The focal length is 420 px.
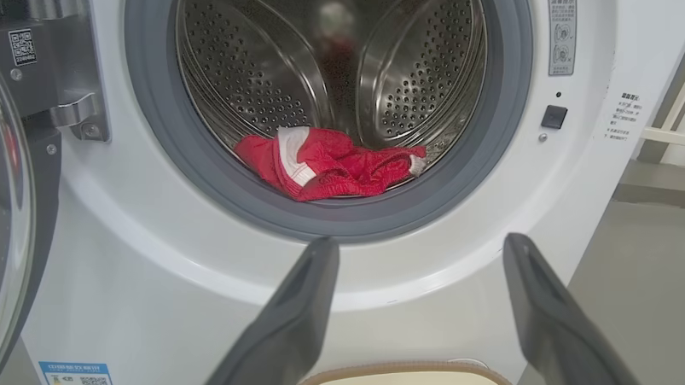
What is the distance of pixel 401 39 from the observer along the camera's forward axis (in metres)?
0.64

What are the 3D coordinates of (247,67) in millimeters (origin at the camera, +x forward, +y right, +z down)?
(672, -144, -193)

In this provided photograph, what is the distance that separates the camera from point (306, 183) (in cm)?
45.9

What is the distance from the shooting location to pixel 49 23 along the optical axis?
305 mm

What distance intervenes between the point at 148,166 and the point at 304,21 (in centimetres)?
37.2

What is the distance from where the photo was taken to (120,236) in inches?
16.12

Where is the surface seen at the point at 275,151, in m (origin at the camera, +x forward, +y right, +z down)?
(0.464, -0.070, -0.044)

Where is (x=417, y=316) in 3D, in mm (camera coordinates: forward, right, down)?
(485, 87, 145)

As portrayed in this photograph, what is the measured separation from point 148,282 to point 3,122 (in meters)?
0.28

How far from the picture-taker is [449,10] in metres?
0.61

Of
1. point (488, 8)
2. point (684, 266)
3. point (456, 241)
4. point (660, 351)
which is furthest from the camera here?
point (684, 266)

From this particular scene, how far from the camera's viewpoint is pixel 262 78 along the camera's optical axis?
2.239 ft

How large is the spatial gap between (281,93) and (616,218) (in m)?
1.02

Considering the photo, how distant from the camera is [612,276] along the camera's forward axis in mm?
912

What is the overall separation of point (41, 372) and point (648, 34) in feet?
2.31

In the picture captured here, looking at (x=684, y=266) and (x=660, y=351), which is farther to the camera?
(x=684, y=266)

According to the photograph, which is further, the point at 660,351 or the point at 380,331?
the point at 660,351

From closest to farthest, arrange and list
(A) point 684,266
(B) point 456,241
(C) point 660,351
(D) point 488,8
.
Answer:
(D) point 488,8, (B) point 456,241, (C) point 660,351, (A) point 684,266

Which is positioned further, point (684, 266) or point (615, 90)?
point (684, 266)

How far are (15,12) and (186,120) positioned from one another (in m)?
0.13

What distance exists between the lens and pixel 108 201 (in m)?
0.40

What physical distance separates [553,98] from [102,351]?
534mm

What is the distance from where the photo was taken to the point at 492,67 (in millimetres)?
363
